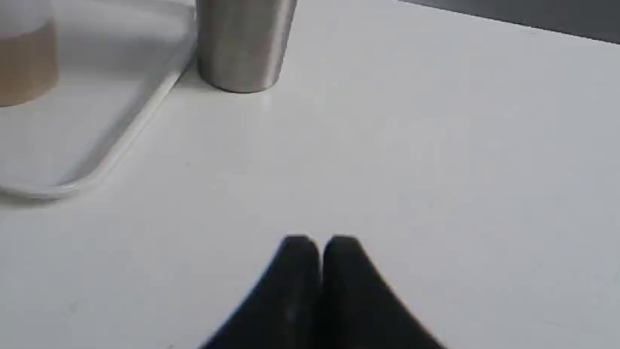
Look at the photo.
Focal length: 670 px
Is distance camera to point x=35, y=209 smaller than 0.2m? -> no
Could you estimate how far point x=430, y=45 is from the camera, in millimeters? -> 627mm
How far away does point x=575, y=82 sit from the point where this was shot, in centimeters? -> 61.4cm
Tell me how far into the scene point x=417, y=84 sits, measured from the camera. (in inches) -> 22.0in
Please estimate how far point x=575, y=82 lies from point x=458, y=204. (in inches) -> 9.9in
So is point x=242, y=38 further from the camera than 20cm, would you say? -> yes
